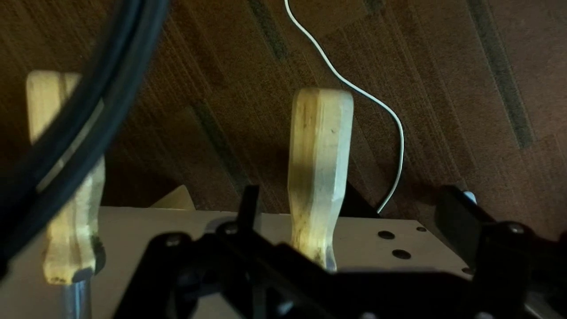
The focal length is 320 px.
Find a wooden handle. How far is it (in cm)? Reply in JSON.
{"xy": [321, 112], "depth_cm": 18.3}
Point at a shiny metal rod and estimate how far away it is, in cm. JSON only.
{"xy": [81, 298], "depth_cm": 20.9}
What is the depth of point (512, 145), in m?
1.115
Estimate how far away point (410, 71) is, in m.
1.048
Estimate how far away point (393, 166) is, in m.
1.109
